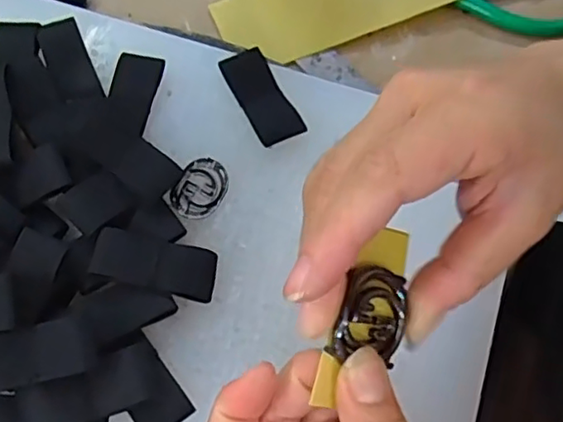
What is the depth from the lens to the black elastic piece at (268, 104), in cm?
33.7
